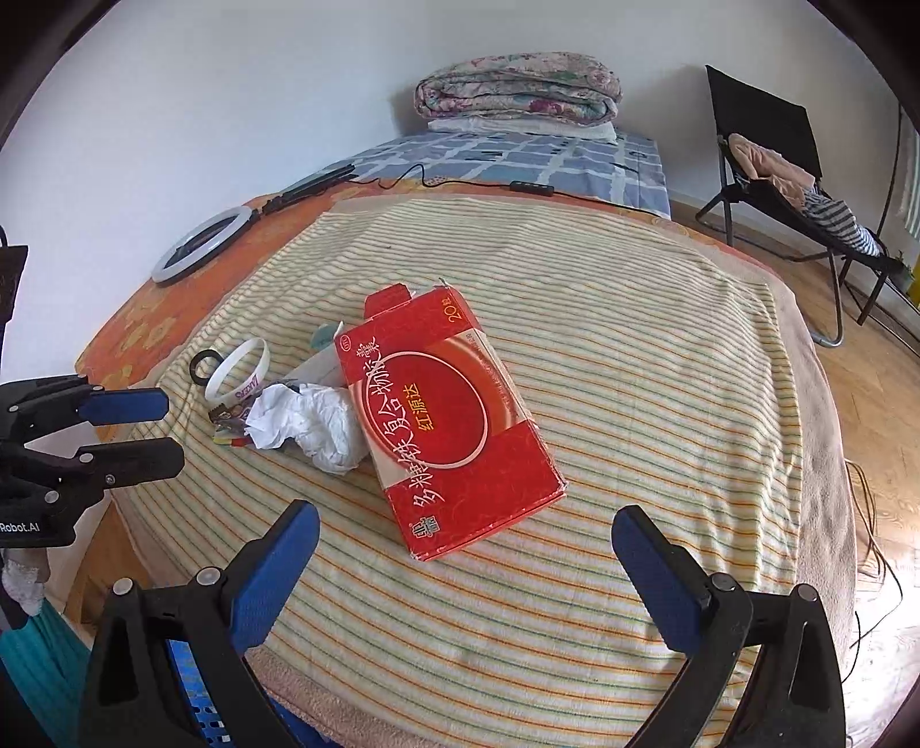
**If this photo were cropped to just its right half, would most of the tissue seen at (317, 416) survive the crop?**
No

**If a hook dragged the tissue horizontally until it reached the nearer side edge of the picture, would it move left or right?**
Left

